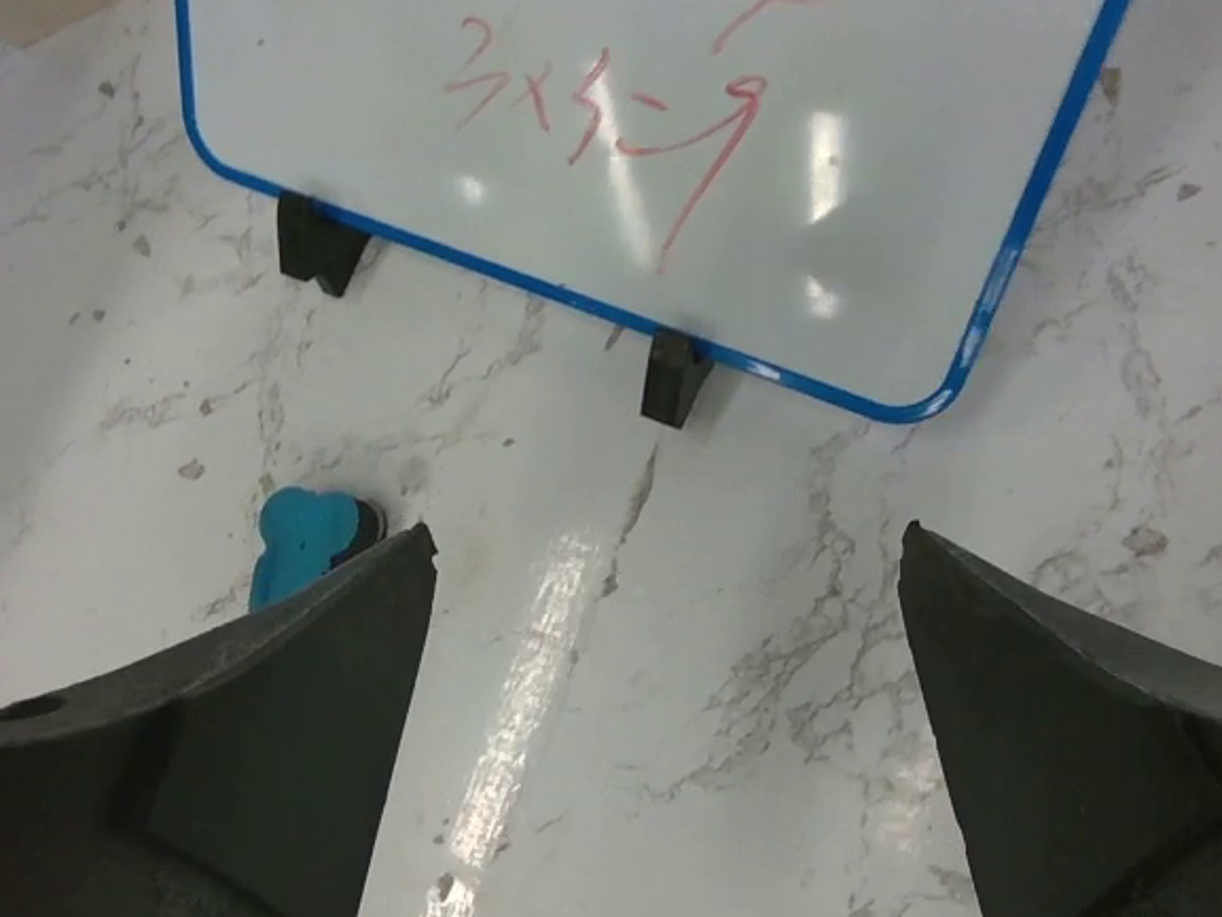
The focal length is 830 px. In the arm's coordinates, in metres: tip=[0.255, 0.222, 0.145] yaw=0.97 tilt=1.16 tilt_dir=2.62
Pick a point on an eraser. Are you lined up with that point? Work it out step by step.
Eraser: pixel (303, 538)
Where the gripper would land if lowered vertically: (740, 611)
Error right in the picture ≈ -0.147 m
Error up in the picture ≈ 0.025 m
Picture right, in the arm's axes = (cos(yaw), sin(yaw)) = (cos(0.97), sin(0.97)) = (0.565, 0.825)
Picture up, in the arm's axes = (-sin(yaw), cos(yaw)) = (-0.825, 0.565)
Move = error right × picture right + error up × picture up = -0.147 × (0.565, 0.825) + 0.025 × (-0.825, 0.565) = (-0.104, -0.107) m
Goal = tip + move = (0.255, 0.222) + (-0.104, -0.107) = (0.151, 0.115) m
Length of the move = √((-0.104)² + (-0.107)²) = 0.149 m
Lined up (within 0.02 m)? 0.149 ≥ 0.02, so no
